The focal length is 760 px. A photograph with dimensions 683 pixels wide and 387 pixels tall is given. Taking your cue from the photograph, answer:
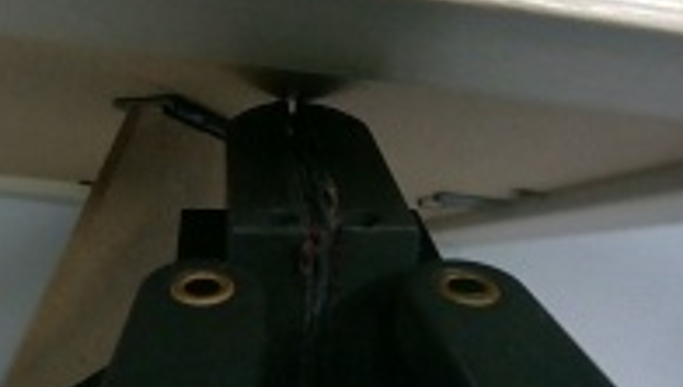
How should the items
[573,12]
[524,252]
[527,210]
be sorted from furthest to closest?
1. [524,252]
2. [527,210]
3. [573,12]

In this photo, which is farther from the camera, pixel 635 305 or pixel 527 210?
pixel 635 305

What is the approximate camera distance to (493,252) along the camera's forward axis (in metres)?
0.27

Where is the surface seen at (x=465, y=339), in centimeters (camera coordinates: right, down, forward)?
(1.0, 1.2, 6.8)

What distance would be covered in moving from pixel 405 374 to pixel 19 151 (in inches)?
6.05

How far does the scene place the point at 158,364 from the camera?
0.202 ft

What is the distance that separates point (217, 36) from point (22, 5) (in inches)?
0.74

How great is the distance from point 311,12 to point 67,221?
7.34 inches

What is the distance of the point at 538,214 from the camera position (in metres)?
0.21

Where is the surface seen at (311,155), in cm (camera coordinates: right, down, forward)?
(-0.4, -0.5, 9.8)

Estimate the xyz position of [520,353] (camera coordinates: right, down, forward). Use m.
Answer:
(0.015, 0.013, 0.068)

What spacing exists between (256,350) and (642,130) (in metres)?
0.10

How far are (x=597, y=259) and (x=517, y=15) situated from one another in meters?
0.22

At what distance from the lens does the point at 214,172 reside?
0.15 m

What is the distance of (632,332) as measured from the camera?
26.6 cm

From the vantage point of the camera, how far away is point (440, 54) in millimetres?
76

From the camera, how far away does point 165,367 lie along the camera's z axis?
6.1 centimetres

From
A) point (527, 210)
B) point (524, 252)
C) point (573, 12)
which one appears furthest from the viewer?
point (524, 252)

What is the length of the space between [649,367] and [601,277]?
3.2 centimetres

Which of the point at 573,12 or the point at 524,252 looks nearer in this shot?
the point at 573,12

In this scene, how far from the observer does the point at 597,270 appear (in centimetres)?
27.5

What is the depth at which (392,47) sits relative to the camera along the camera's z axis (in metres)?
0.07
